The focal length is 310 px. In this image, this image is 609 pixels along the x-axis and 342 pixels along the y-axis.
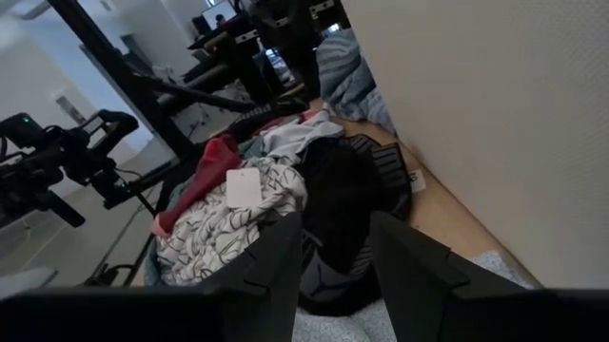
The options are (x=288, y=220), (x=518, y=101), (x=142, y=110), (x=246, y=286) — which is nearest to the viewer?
(x=246, y=286)

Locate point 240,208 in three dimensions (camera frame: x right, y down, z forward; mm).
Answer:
(-66, 34, 304)

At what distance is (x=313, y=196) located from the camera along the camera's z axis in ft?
0.99

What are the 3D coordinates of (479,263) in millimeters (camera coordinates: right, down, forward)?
(122, 63, 216)

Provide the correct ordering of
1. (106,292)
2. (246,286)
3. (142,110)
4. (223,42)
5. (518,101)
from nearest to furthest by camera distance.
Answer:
1. (106,292)
2. (246,286)
3. (518,101)
4. (142,110)
5. (223,42)

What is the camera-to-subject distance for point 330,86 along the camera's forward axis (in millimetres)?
526

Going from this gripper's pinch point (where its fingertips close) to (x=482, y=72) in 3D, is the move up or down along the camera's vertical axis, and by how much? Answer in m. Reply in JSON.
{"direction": "up", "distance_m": 0.065}

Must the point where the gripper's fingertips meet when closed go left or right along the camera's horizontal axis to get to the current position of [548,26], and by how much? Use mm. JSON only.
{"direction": "right", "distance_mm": 64}

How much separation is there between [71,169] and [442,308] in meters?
0.93

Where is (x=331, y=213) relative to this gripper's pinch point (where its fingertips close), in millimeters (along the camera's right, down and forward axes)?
(11, 17, 168)

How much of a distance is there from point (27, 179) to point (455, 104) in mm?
839

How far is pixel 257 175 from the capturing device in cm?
33.3

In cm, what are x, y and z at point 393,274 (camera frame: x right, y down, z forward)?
(2.4, 2.8, 8.5)

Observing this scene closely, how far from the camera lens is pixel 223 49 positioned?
102.8 centimetres

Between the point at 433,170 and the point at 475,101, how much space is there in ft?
0.49

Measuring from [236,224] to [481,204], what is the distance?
204 millimetres

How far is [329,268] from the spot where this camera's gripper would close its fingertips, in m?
0.11

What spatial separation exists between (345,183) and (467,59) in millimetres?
167

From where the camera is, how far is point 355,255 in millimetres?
252

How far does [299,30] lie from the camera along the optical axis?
50.3 cm

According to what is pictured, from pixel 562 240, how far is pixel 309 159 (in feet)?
0.89

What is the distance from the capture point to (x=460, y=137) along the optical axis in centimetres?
20.1

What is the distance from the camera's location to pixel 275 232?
8.7 cm

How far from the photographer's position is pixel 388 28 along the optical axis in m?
0.23

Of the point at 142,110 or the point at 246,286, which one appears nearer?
the point at 246,286

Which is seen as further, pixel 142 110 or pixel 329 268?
pixel 142 110
